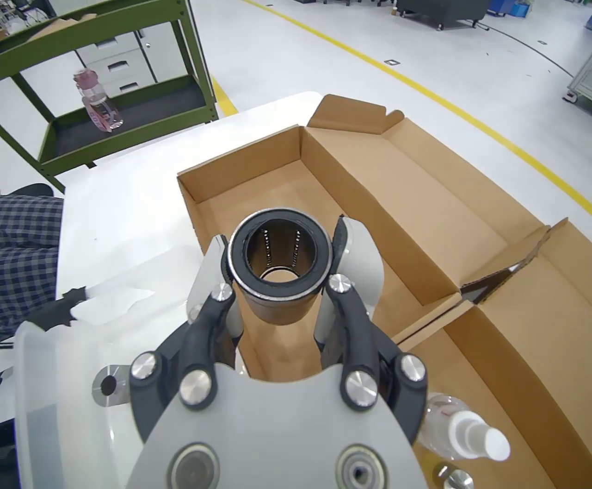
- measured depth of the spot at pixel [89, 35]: 494 mm
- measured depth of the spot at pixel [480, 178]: 347 mm
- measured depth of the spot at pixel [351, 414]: 53 mm
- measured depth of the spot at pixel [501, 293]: 211 mm
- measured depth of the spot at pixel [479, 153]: 1181 mm
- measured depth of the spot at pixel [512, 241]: 307 mm
